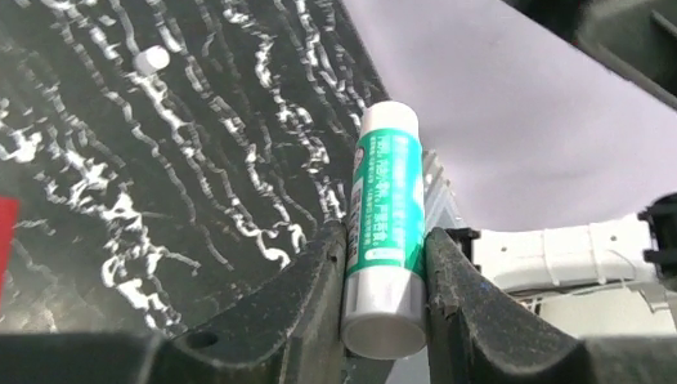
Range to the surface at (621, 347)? Roughly 3.2 centimetres.
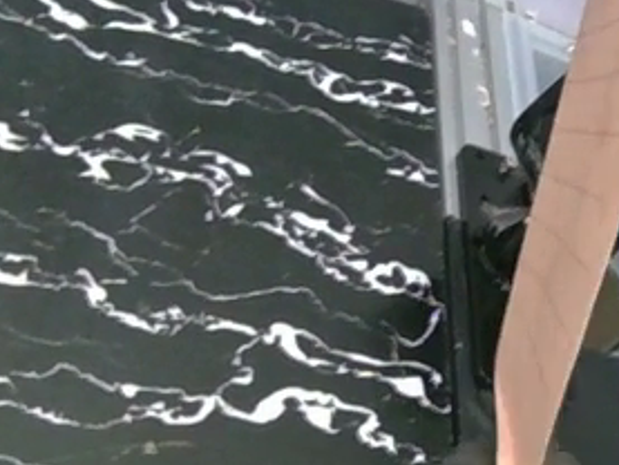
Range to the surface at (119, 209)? Roughly 56.3 centimetres.
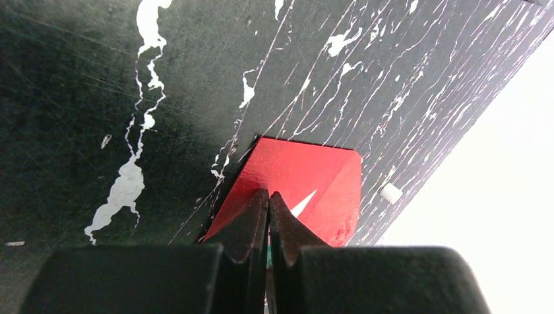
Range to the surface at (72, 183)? Roughly 7.5 centimetres.
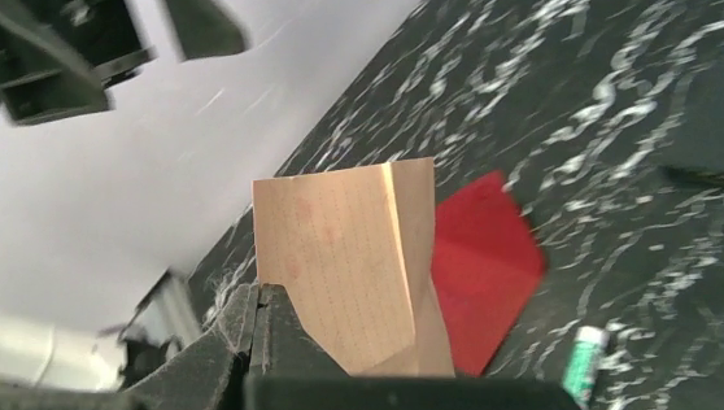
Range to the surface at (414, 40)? Roughly 85.9 centimetres.
